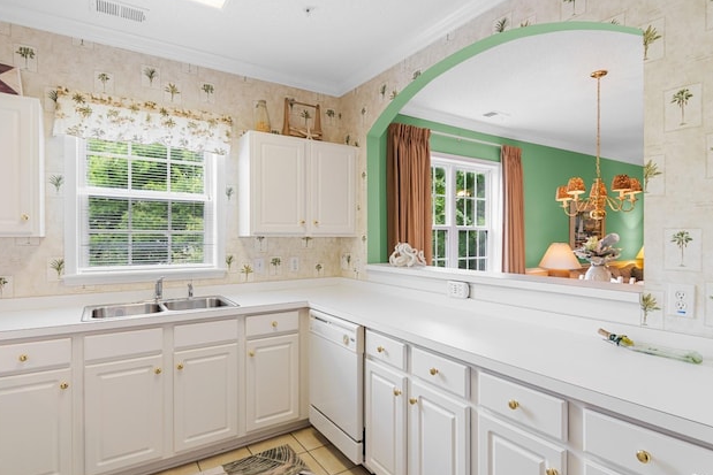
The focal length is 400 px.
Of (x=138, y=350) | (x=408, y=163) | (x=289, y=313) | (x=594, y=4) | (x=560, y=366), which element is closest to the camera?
(x=560, y=366)

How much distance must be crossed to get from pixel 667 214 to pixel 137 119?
292 cm

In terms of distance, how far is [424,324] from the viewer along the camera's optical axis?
76.7 inches

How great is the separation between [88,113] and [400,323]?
90.0 inches

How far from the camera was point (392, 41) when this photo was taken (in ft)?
8.79

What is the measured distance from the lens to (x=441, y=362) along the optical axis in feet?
5.46

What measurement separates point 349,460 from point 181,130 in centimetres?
242

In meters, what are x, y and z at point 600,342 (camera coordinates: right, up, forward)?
(0.99, -0.42, 1.62)

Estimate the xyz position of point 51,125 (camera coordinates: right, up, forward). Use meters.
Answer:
(-1.86, 0.68, 2.40)

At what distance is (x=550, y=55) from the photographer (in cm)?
295

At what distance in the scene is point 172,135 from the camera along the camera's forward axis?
2.72m

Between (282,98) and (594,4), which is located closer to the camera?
(594,4)

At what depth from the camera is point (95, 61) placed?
99.5 inches

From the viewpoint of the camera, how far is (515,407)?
4.52ft

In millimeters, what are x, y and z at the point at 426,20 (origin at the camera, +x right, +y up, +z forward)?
(426, 1320, 2409)

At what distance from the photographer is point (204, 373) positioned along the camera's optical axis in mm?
2326

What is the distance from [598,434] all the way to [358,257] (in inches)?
89.5

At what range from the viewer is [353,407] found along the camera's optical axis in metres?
2.20

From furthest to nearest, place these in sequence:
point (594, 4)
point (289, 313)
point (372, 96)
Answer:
point (372, 96)
point (289, 313)
point (594, 4)

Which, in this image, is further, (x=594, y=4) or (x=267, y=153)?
(x=267, y=153)

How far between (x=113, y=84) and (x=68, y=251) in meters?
1.12

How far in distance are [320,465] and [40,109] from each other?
258 centimetres

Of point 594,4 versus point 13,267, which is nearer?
point 594,4
